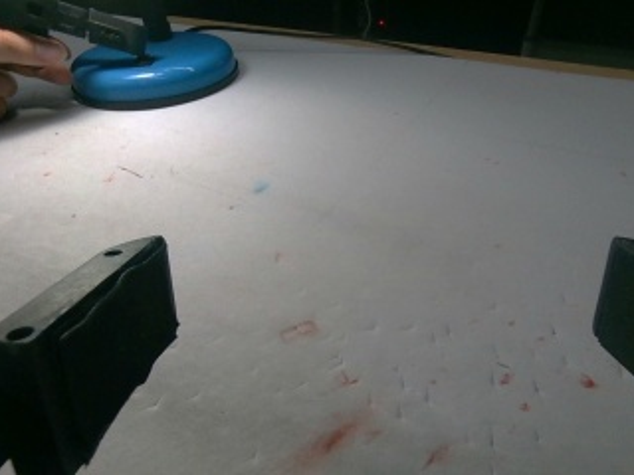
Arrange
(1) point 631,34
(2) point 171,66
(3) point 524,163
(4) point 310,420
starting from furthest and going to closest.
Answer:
(1) point 631,34, (2) point 171,66, (3) point 524,163, (4) point 310,420

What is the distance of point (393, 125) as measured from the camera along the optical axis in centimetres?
29.6

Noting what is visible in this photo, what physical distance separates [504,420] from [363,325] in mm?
58

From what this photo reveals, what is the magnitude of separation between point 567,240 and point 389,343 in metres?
0.105

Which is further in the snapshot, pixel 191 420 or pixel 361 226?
pixel 361 226

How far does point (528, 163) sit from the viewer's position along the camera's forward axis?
249 mm

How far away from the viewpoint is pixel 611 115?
29.2 cm

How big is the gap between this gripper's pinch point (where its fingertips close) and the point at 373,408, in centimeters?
5.5

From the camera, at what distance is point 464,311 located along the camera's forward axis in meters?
0.165

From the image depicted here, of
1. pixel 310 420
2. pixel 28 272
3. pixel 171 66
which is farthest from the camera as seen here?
pixel 171 66

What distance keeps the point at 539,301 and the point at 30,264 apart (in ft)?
0.737

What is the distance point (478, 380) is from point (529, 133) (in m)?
0.199

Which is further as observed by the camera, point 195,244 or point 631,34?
point 631,34

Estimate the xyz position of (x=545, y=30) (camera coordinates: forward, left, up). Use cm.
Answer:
(108.3, -60.1, 54.5)

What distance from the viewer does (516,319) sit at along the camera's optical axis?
160 millimetres

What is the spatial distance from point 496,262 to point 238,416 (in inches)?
4.85

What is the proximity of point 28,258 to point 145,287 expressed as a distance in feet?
0.544

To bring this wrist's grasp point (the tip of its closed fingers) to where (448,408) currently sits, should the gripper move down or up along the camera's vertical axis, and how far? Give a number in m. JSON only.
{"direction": "down", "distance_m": 0.048}

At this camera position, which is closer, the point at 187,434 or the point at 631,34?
the point at 187,434

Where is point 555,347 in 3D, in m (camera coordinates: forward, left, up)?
(0.149, -0.086, -0.040)

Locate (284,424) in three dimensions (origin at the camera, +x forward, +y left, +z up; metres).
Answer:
(0.136, 0.010, -0.059)

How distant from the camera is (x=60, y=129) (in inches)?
12.79

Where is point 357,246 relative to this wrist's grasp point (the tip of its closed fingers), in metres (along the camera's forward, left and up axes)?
(0.089, -0.002, 0.002)

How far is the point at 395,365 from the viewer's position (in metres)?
0.149

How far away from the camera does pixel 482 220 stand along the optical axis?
0.209 m

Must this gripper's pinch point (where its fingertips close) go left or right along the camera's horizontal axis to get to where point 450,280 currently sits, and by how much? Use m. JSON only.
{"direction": "right", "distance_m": 0.040}

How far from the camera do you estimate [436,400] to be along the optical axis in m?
0.137
